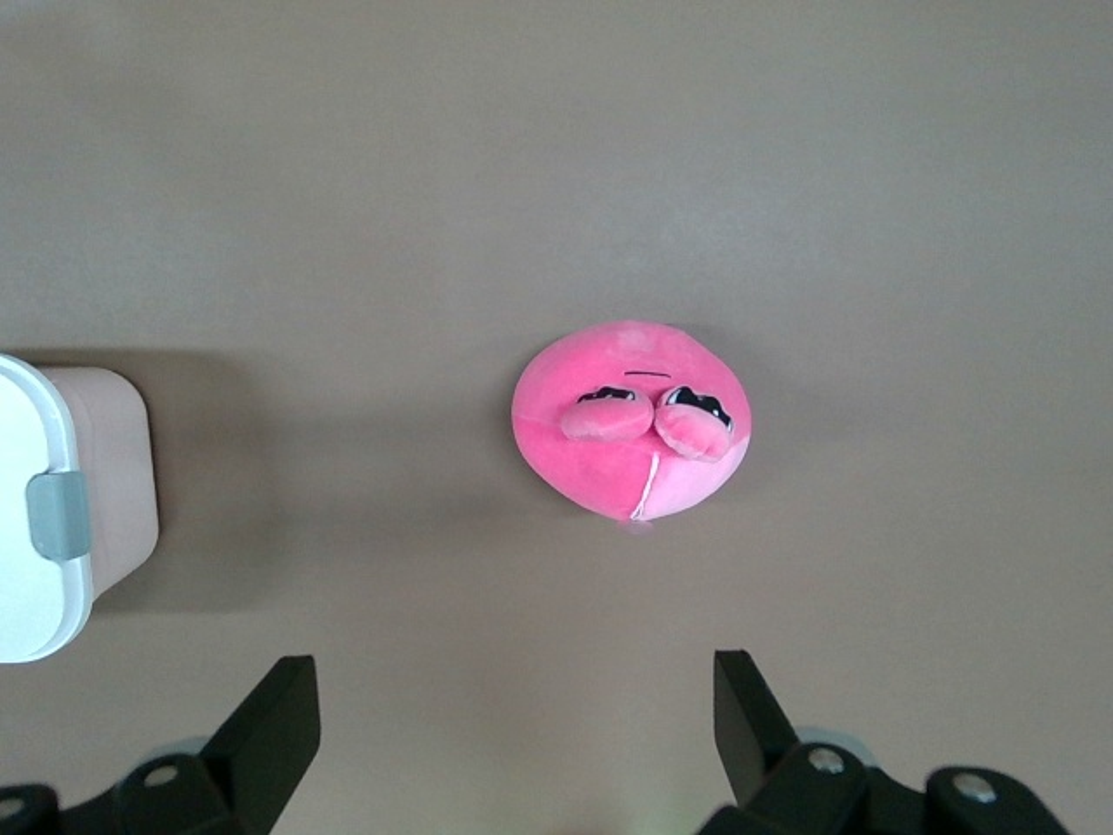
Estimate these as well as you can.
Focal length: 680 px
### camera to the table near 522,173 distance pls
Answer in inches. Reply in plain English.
The distance from the camera to the table near 522,173 is 23.0 inches.

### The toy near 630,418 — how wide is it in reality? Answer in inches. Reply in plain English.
The toy near 630,418 has a width of 6.6 inches.

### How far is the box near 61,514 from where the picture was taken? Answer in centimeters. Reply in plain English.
Looking through the camera, the box near 61,514 is about 41.5 centimeters away.

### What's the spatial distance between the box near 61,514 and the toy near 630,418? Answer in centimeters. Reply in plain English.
A string stretched from the box near 61,514 to the toy near 630,418 would measure 36.1 centimeters.

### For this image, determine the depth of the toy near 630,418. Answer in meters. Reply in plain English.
The estimated depth of the toy near 630,418 from the camera is 0.436 meters.

